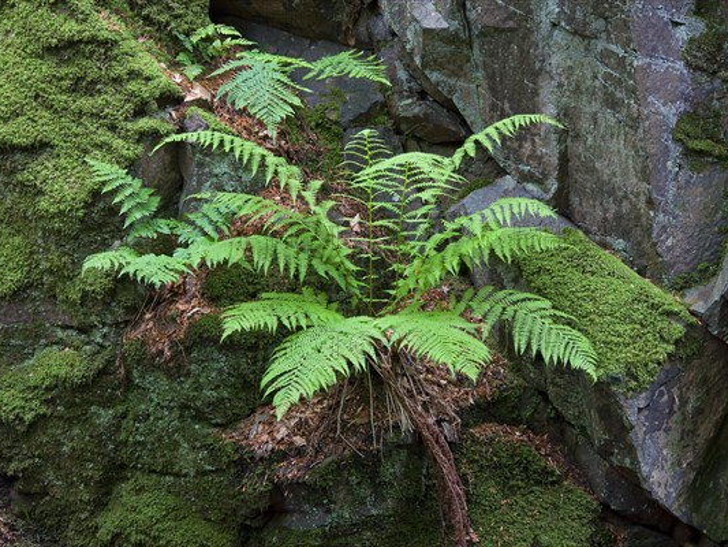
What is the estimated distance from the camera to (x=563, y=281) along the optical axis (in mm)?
4643

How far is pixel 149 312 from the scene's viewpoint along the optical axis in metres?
4.60

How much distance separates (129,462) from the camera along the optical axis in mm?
4450

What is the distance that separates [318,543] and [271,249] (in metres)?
1.51

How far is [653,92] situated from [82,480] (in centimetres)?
380

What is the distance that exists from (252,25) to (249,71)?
1104 mm

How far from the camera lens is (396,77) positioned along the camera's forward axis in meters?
5.71

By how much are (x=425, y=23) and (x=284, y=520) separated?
320cm

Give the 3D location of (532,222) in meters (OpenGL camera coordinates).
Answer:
(1.02, 0.31, -5.00)

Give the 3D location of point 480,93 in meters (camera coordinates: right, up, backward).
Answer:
(0.75, 1.16, -5.33)

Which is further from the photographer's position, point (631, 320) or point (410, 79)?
point (410, 79)

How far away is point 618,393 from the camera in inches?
165

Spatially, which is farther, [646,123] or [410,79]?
[410,79]

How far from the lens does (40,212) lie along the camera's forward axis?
4.66 meters

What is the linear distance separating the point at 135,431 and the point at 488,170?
2724mm

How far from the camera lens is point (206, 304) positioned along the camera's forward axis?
4621 mm

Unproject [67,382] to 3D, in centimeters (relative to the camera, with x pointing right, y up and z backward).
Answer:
(-158, -58, -443)

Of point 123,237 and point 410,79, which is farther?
point 410,79

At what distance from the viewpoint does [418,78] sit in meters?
5.62

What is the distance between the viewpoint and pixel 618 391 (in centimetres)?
420

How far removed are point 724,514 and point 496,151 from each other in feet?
8.24
